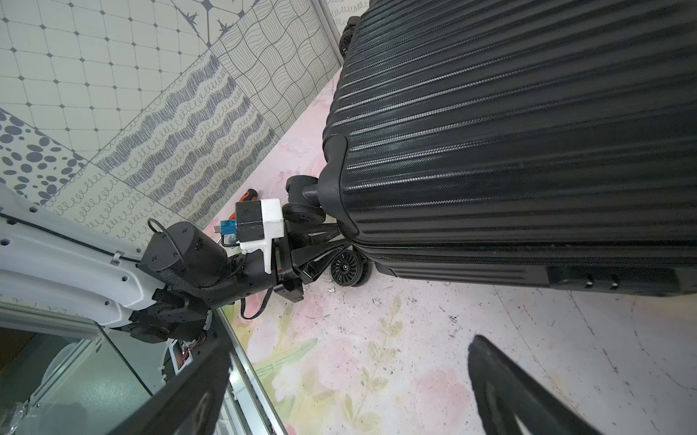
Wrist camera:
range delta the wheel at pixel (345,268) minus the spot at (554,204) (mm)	248
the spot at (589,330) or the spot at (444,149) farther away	spot at (589,330)
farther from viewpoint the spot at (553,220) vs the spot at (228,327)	spot at (228,327)
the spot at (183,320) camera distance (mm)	341
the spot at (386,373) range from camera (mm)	320
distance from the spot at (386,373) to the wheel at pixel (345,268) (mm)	148
